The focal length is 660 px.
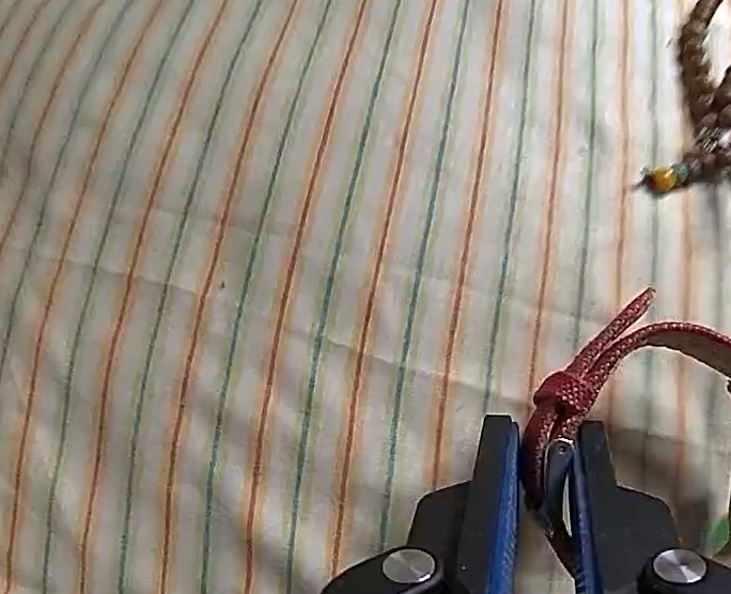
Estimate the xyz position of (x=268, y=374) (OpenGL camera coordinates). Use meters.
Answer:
(-0.021, -0.016, -0.139)

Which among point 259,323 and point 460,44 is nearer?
point 259,323

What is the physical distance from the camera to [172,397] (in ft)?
0.451

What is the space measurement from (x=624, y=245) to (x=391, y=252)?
0.182 feet

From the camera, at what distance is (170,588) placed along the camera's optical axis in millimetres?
127

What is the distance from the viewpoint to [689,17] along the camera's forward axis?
168mm

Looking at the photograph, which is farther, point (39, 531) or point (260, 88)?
point (260, 88)

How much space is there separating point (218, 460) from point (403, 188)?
7.3cm

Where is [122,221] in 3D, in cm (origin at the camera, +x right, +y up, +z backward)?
(-5.8, 1.7, -14.7)

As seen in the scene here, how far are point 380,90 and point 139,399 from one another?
0.092m

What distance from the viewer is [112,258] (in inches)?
5.69

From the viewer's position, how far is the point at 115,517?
0.429ft

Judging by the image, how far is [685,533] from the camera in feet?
0.427

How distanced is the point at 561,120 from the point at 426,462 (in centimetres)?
9.0

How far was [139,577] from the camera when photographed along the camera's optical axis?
128mm

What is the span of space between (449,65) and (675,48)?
0.225 feet

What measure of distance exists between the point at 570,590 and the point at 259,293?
0.304ft

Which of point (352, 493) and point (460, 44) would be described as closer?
point (352, 493)

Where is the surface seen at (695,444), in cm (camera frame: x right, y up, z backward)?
(7.4, -3.5, -13.5)

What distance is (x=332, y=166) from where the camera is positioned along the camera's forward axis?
152 millimetres

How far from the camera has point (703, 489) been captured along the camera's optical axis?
0.133m
